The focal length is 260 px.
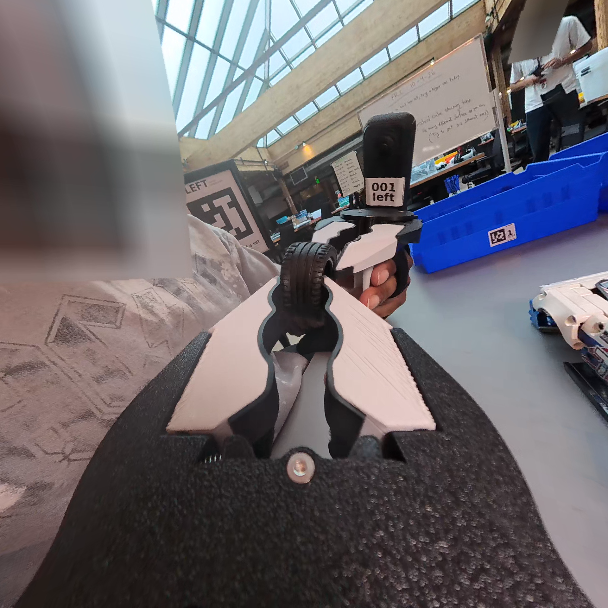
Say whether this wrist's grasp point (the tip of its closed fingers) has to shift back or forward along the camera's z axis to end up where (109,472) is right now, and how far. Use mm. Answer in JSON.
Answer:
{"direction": "back", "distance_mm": 98}

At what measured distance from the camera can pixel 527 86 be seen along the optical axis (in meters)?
2.734

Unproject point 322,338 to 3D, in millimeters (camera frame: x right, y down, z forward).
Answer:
(30, 56, 419)

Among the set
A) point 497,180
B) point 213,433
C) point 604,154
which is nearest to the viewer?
point 213,433

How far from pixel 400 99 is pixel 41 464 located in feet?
8.852

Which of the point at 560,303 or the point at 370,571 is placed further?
the point at 560,303

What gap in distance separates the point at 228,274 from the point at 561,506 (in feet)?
1.189

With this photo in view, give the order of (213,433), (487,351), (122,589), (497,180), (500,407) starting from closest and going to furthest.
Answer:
1. (122,589)
2. (213,433)
3. (500,407)
4. (487,351)
5. (497,180)

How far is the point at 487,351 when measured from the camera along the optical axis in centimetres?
26.5

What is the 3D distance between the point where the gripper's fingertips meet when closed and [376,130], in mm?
173

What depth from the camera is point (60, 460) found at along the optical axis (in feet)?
0.539

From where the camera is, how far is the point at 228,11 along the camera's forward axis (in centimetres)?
450.9

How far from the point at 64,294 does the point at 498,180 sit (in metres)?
0.779

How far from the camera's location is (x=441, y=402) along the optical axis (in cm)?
6.9

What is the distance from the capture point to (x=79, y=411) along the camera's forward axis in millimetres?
176

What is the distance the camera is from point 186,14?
4.268 metres

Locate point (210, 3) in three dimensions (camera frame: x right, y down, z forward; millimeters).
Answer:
(-1576, -5046, 4281)

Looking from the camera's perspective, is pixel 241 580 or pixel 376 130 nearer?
pixel 241 580

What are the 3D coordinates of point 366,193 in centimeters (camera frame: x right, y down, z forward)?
(6.7, -11.9, 27.5)

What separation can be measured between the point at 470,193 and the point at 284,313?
66.9 cm

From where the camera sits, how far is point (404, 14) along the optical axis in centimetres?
395.9

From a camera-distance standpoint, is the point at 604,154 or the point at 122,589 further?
the point at 604,154

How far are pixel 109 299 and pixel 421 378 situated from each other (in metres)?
0.247

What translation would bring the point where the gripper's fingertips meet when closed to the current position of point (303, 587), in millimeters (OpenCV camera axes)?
(0, 57, -115)

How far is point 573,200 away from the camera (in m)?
0.411

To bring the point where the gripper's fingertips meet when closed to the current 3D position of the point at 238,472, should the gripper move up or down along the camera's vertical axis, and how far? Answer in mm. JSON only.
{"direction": "down", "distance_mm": 48}

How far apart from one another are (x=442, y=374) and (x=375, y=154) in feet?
0.769
